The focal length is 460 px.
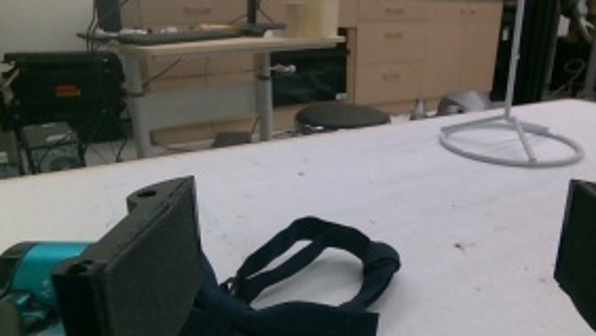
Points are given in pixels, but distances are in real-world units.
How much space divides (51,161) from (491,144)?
144.7 cm

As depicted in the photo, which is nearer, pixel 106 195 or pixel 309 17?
pixel 106 195

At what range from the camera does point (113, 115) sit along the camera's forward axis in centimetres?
261.3

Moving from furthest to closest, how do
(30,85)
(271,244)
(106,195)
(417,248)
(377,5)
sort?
1. (377,5)
2. (30,85)
3. (106,195)
4. (417,248)
5. (271,244)

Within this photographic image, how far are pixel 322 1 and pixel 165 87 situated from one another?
1.255 metres

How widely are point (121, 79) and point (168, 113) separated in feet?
2.799

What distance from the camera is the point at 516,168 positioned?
1.279 ft

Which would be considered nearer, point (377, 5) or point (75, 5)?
point (75, 5)

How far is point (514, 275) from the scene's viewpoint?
0.765ft

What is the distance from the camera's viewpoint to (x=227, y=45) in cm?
144.7

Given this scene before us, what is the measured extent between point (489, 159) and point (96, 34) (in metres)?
1.557

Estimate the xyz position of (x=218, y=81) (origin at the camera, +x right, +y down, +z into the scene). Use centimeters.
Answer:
(-44.7, -49.4, 268.9)

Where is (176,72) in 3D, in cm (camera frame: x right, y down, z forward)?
(-66.4, -52.3, 260.9)

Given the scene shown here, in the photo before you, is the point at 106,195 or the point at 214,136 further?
the point at 214,136

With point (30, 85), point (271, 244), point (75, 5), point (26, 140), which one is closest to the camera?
point (271, 244)

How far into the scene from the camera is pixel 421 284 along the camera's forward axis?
22.9 cm

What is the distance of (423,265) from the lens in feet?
0.803

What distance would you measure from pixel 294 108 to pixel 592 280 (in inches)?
113.16

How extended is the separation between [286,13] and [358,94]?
4.752ft

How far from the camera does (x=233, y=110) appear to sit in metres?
2.091

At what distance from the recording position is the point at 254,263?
223mm

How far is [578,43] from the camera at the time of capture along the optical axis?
3.199 m

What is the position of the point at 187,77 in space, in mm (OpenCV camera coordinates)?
(-613, -506, 2635)
